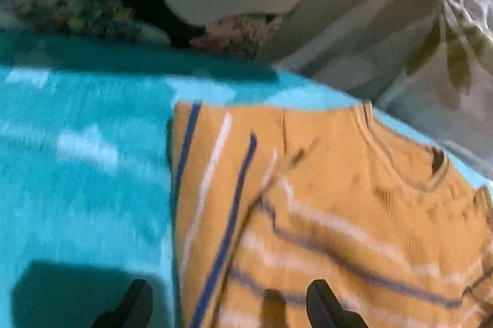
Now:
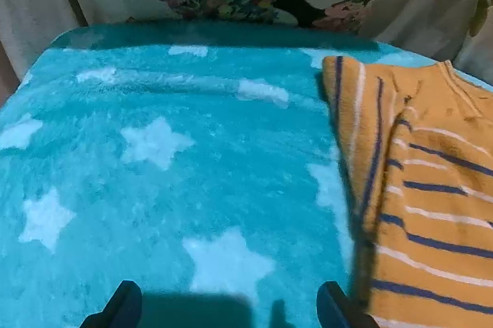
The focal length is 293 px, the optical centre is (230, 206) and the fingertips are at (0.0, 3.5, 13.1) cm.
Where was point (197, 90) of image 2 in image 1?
[14, 145]
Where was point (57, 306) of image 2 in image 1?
out of view
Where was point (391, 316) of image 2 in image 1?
out of view
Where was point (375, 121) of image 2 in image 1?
[227, 207]
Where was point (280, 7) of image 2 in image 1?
[145, 21]
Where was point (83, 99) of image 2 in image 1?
out of view
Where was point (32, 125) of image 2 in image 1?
out of view
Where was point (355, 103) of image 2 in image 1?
[203, 180]
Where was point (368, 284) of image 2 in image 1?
out of view
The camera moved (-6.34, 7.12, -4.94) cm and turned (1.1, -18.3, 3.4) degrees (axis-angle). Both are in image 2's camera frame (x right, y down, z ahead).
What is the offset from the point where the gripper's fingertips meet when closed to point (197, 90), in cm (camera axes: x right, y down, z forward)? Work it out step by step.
Same point in image 1: (14, 145)
Lens distortion: noticeable, but triangulation still works here
Without the rotation = (14, 145) rotated by (-1.1, 18.3, -3.4) degrees = (132, 168)
Parallax in y = 168 - 90 = 78 px
Pixels from centre = 168 - 206 = -38 px
Depth = (focal length · move down - pixels from centre · move ahead) / parallax = (293 · 7.12 - (-38) · (-4.94)) / 78 = (2086.16 - 187.72) / 78 = 1898.44 / 78 = 24.3 cm
Right of the camera ≈ -2.9 cm
Down from the camera ≈ -10.3 cm
From the fingertips = (right, down, depth) - fingertips = (-2.9, -10.3, 24.3) - (0.0, 3.5, 13.1) = (-2.9, -13.8, 11.2) cm
Between the fingers? no
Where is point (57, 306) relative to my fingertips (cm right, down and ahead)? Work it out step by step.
Same point in image 1: out of view, so can't triangulate
Depth ≈ 17.6 cm
Right of the camera ≈ -12.5 cm
Down from the camera ≈ 7.2 cm
From the fingertips = (right, down, depth) - fingertips = (-12.5, 7.2, 17.6) - (0.0, 3.5, 13.1) = (-12.5, 3.7, 4.5) cm
Between the fingers? no
